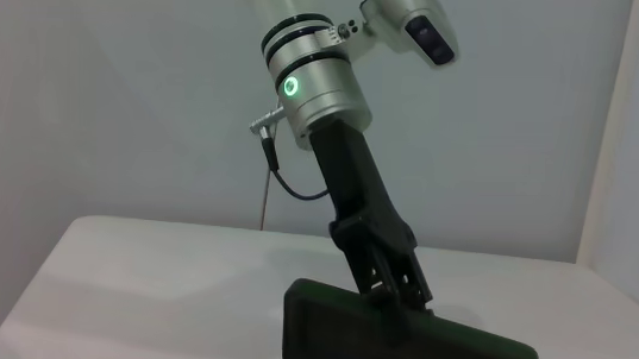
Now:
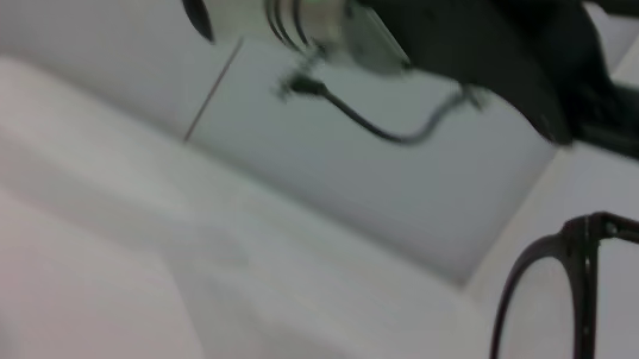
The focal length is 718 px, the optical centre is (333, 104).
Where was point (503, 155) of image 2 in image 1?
[568, 147]
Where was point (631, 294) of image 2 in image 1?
out of view
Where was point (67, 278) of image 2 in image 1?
out of view
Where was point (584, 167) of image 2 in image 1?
out of view
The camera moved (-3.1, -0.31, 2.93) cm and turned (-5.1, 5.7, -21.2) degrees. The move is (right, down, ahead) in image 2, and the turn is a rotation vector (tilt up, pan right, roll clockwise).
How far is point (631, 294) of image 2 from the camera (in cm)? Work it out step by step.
Same point in image 1: out of view, so can't triangulate
Estimated depth: about 64.0 cm
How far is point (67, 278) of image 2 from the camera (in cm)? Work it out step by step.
Same point in image 1: out of view, so can't triangulate
Estimated depth: about 41.2 cm
